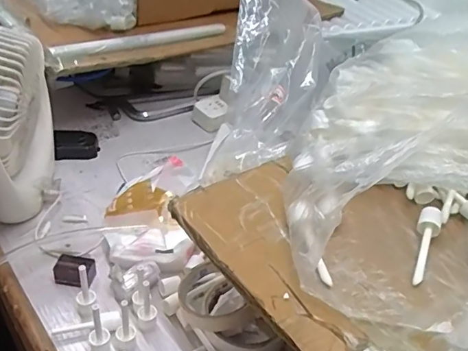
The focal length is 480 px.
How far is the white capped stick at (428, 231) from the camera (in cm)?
39.2
